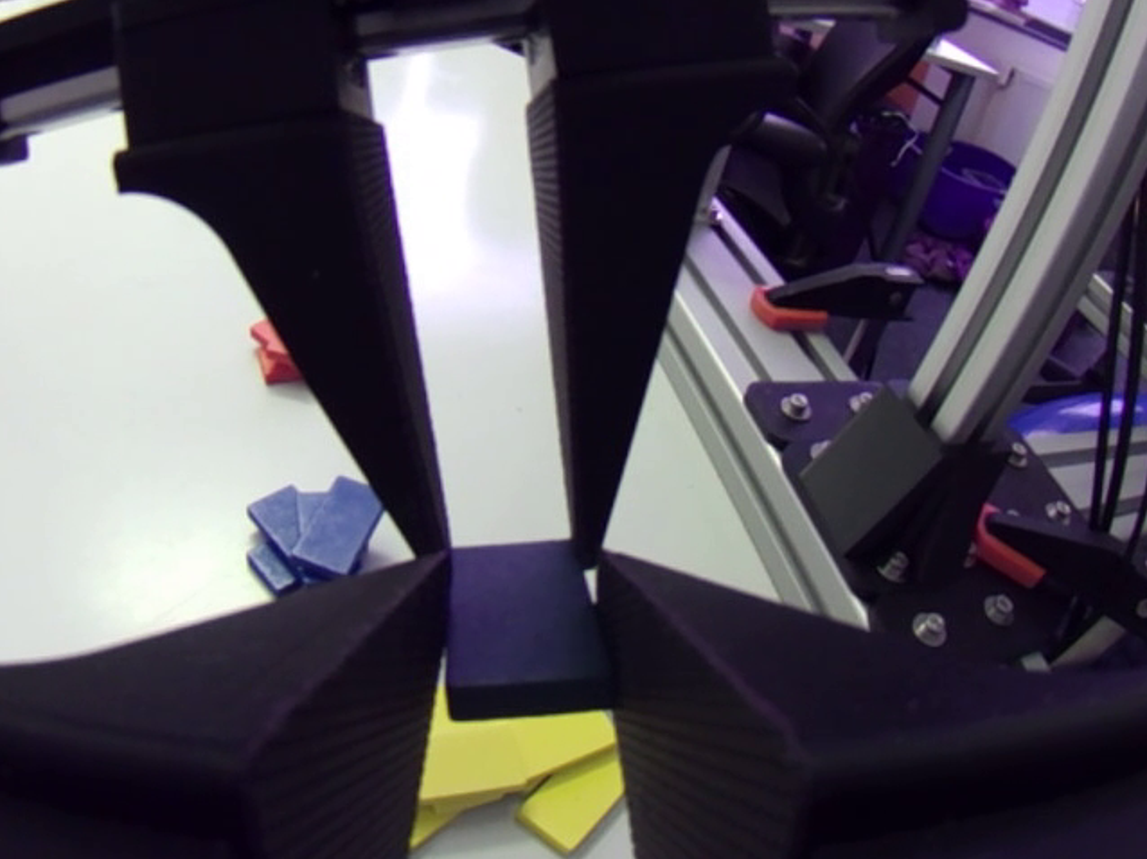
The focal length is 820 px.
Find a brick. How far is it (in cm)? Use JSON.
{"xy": [520, 642], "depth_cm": 10.4}
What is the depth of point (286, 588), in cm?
27.5
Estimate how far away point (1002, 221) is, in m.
0.237
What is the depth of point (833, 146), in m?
1.060
